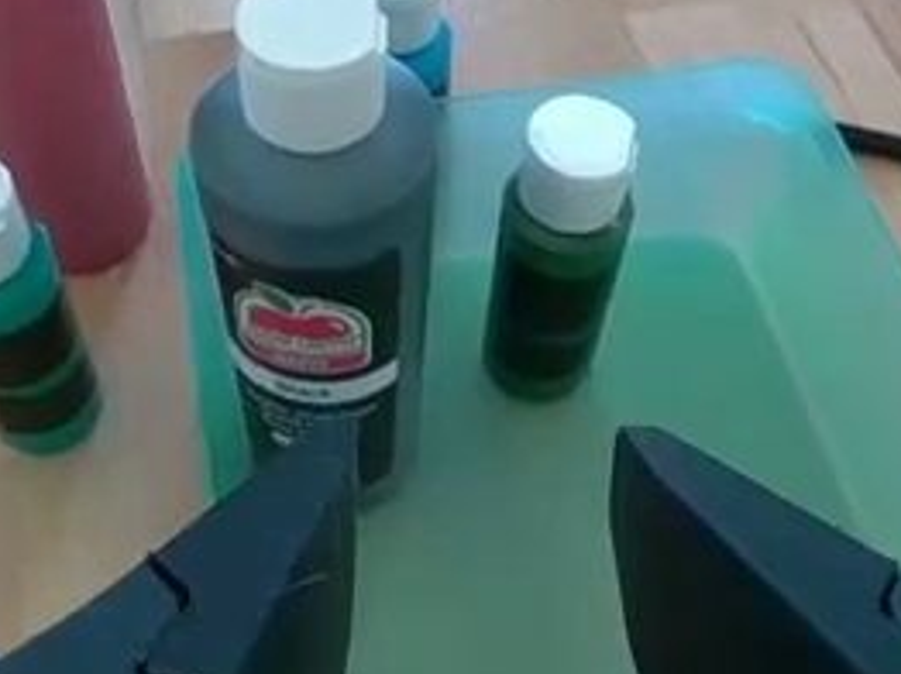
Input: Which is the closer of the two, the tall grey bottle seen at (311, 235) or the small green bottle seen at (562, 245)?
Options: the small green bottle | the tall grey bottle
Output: the tall grey bottle
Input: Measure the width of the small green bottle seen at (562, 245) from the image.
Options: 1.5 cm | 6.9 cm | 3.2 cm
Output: 3.2 cm
